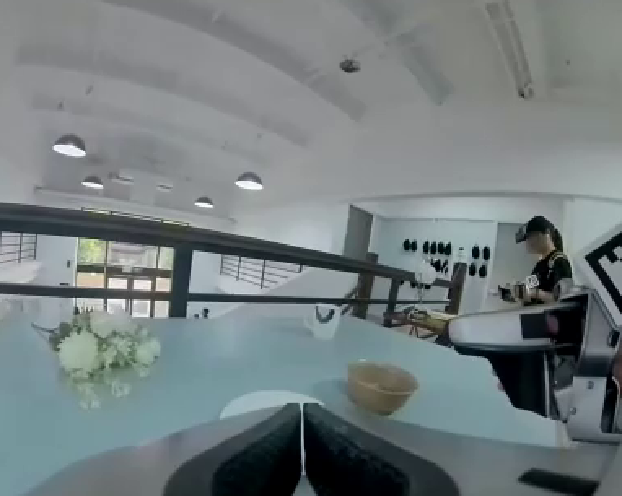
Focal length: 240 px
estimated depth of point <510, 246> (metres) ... 3.7
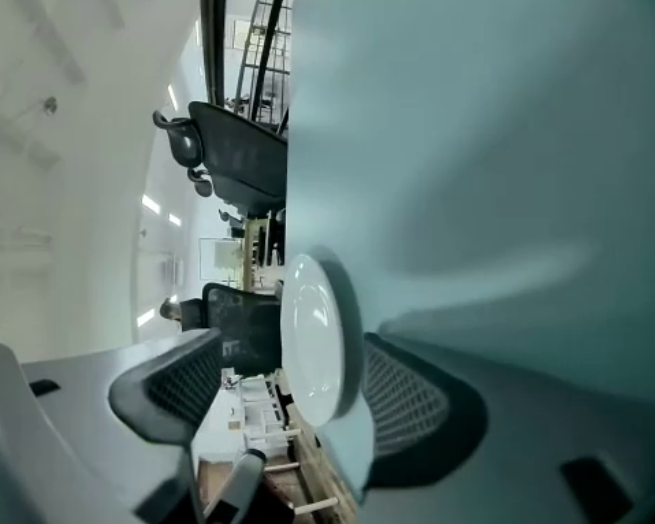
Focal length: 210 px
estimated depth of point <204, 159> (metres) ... 0.7
